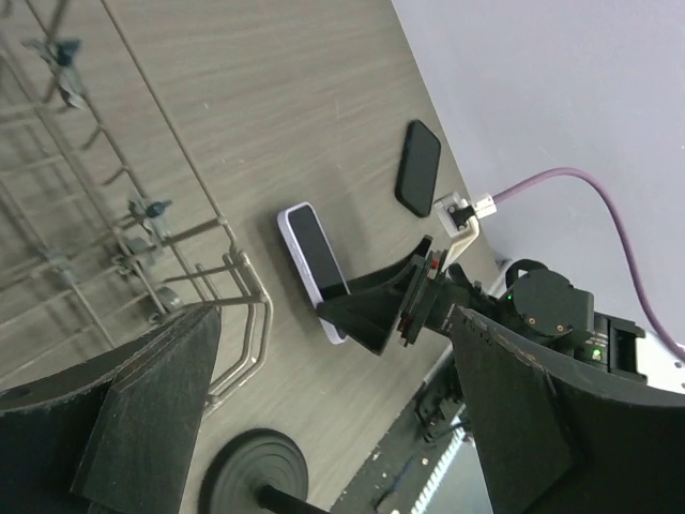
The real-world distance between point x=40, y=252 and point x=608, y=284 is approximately 80.3cm.
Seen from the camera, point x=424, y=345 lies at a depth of 60.8cm.
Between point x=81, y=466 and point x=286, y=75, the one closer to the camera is point x=81, y=466.
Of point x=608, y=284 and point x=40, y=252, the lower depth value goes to point x=40, y=252.
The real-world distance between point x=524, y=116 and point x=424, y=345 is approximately 40.2cm.
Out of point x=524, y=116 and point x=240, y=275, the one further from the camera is point x=524, y=116.
